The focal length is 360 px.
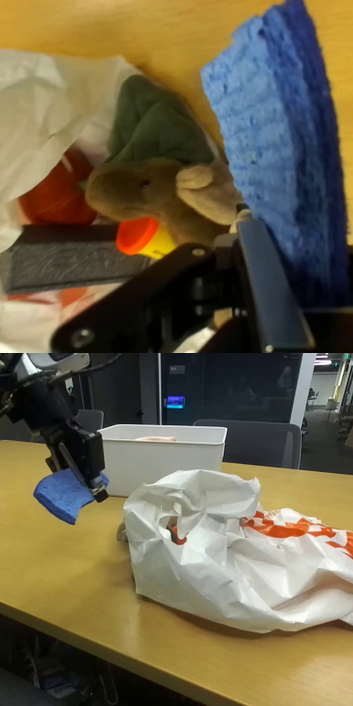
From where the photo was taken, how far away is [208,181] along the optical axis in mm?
216

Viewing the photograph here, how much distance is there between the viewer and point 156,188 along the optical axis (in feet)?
0.79

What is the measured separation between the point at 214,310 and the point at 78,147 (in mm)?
247

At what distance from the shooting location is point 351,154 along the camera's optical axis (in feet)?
0.81

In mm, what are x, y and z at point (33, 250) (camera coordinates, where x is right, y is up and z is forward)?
(-109, -57, 280)

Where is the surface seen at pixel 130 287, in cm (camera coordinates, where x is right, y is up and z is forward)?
(-1.3, -3.1, 10.1)

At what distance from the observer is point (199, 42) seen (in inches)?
10.19

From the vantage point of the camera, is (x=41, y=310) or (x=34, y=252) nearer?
(x=34, y=252)

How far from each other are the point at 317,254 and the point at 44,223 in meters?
0.26

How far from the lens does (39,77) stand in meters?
0.22

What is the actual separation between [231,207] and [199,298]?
102mm

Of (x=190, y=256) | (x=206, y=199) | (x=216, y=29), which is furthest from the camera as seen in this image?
(x=216, y=29)

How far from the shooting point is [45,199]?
30.3 cm

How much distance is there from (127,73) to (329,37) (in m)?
0.15

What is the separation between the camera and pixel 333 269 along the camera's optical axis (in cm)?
10.0

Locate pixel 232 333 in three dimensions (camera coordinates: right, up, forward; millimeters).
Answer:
(14, -38, 86)

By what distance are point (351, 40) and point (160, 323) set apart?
0.21 metres

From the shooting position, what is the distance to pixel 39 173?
0.23 metres

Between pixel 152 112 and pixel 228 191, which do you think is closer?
pixel 228 191

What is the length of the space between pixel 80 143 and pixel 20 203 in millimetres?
73

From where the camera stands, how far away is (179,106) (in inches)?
10.83

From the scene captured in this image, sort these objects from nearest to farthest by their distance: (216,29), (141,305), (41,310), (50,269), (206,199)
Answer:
(141,305) < (206,199) < (216,29) < (50,269) < (41,310)

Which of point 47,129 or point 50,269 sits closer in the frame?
point 47,129
